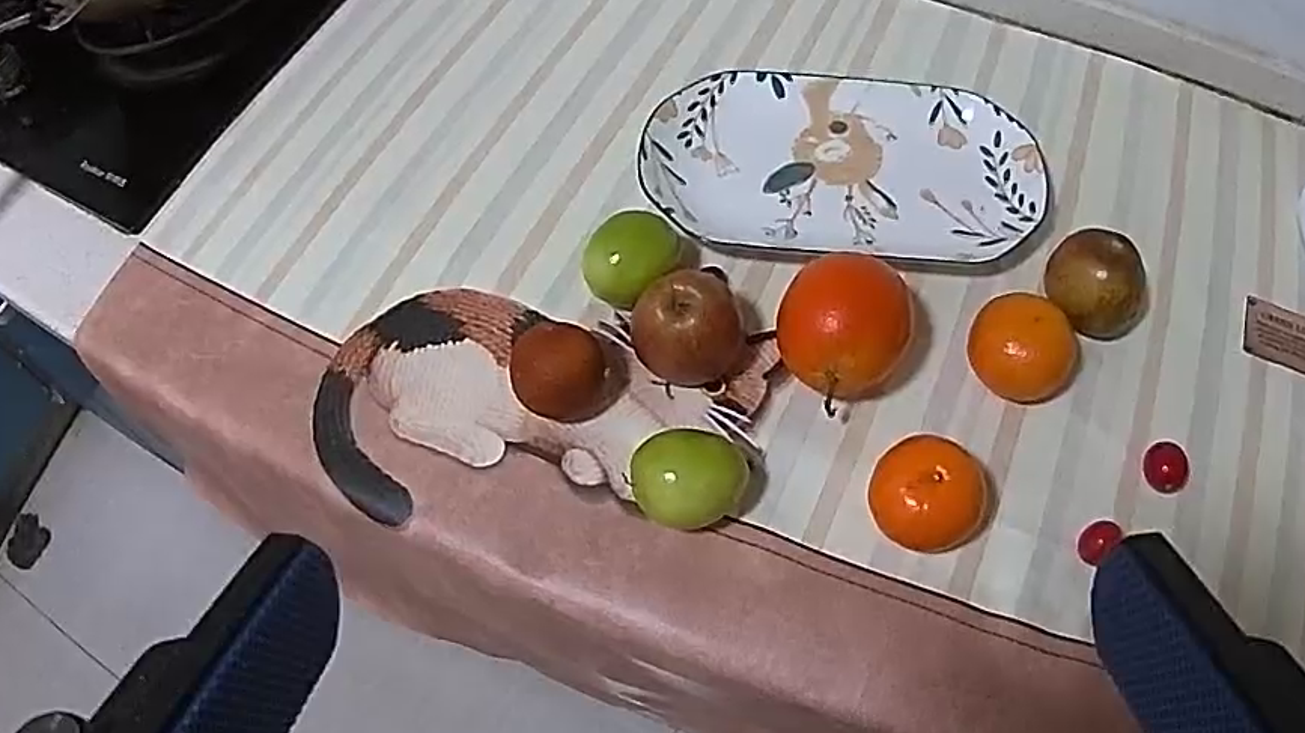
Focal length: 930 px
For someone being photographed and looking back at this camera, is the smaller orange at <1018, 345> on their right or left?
Left.
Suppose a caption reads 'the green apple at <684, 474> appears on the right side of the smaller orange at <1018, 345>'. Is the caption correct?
No.
